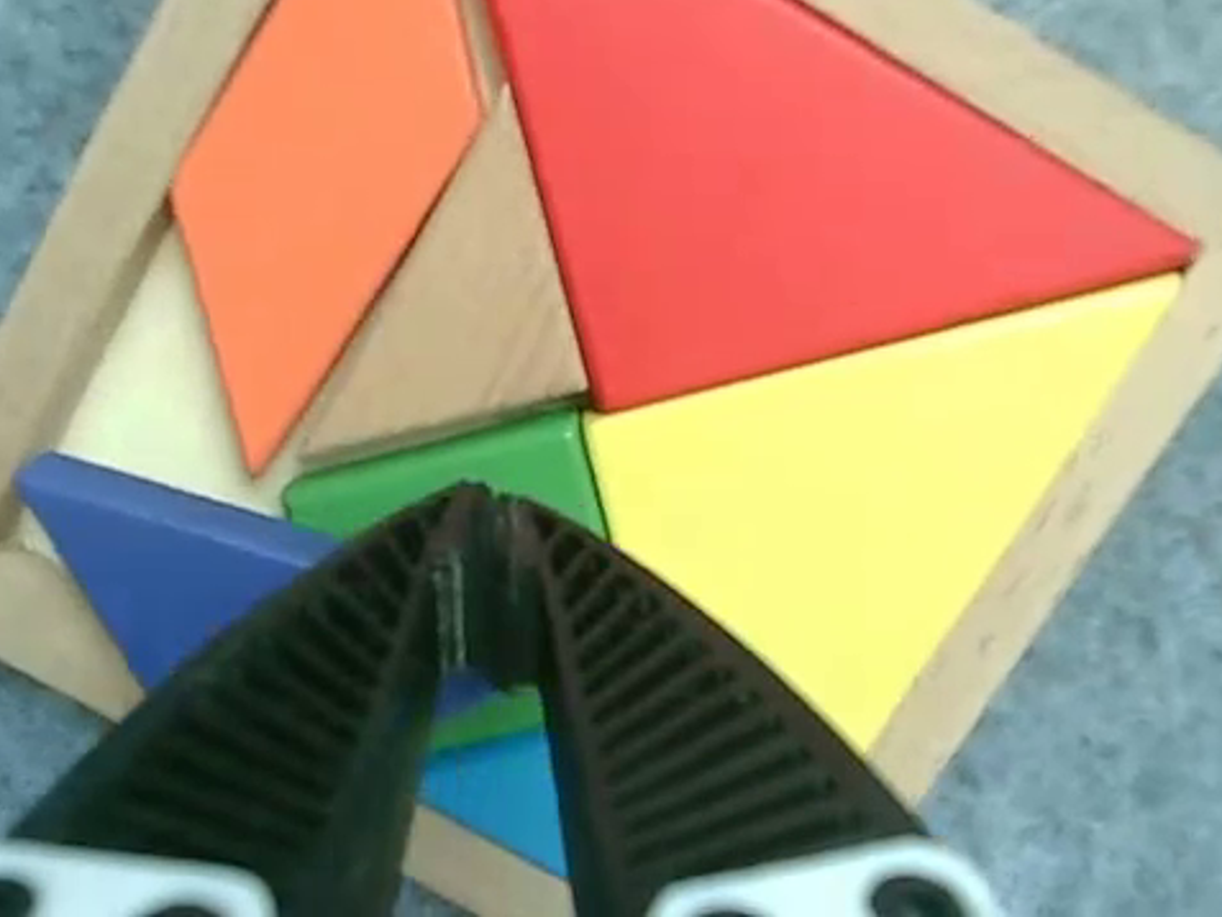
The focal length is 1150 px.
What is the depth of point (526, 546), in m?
0.112
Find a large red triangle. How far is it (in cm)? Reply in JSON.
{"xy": [769, 198], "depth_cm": 12.5}
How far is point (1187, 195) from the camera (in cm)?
12.5
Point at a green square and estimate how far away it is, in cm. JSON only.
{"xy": [534, 457], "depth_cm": 12.9}
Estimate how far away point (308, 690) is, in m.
0.093
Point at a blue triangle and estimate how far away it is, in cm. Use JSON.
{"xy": [170, 564], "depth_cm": 13.0}
